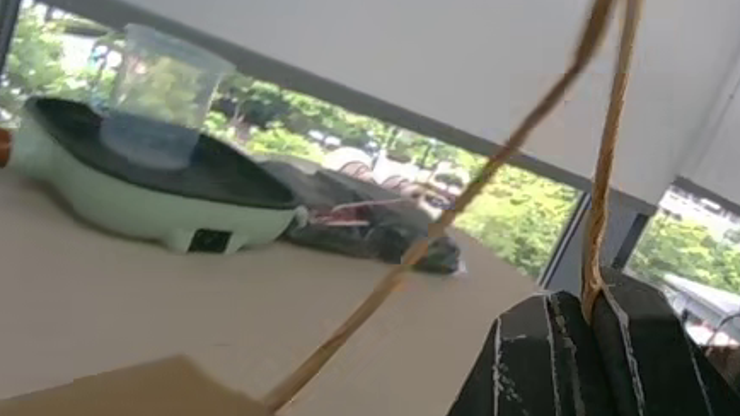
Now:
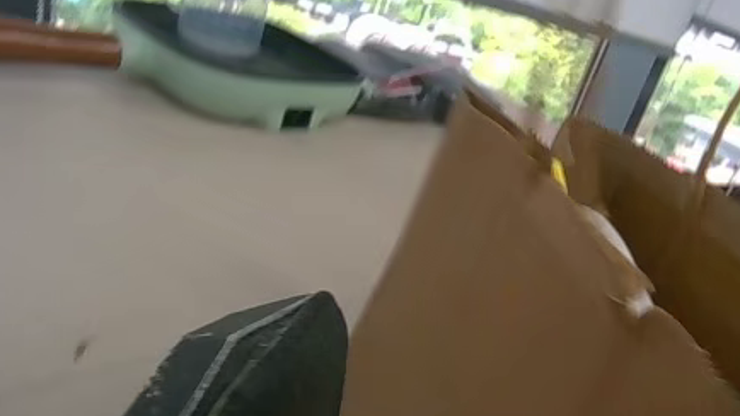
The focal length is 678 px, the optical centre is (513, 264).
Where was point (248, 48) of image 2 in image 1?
[174, 161]
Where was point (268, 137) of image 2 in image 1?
[169, 259]
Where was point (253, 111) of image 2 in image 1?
[156, 229]
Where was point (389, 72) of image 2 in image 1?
[336, 201]
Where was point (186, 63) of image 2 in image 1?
[83, 169]
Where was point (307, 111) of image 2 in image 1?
[224, 235]
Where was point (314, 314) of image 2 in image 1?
on the gripper
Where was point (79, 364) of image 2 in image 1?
out of view
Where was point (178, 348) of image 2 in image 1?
on the gripper
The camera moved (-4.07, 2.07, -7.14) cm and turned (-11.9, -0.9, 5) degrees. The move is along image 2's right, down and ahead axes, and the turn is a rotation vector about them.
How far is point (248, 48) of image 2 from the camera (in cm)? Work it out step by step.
In image 1: (174, 161)
Lens distortion: small
With the camera's turn undone = (174, 161) rotated by (11.9, 0.9, -5) degrees = (156, 43)
Parallax in x = 156 - 248 = -92 px
Pixels from centre = 156 - 513 = -357 px
Depth = (focal length * move right - pixels from centre * move ahead) / parallax = (678 * (-4.07) - (-357) * (-7.14)) / (-92) = (-2759.46 - 2548.98) / (-92) = -5308.44 / (-92) = 57.7 cm
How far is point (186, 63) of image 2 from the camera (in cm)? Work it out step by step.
In image 1: (83, 169)
Lens distortion: too large to triangulate
Depth ~ 48.0 cm
